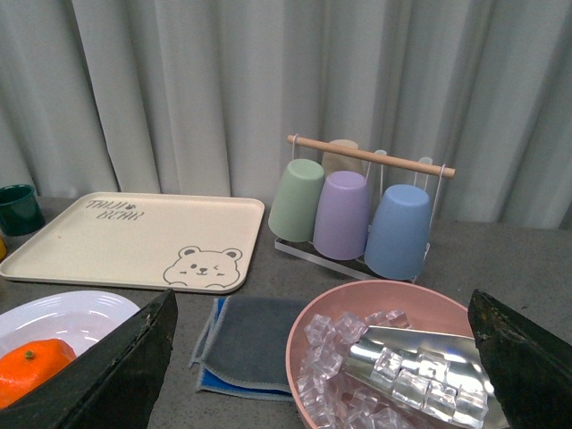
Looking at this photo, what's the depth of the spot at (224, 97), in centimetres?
Roughly 63.2 centimetres.
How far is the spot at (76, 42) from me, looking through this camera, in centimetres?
Somewhere near 59.4 centimetres.
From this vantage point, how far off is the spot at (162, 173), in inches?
It's 28.6 inches away.
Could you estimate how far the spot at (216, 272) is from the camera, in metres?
It's 0.550 metres away.
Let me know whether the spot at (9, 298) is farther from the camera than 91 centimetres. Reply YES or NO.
NO
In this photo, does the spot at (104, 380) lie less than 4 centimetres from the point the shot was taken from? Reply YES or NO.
NO
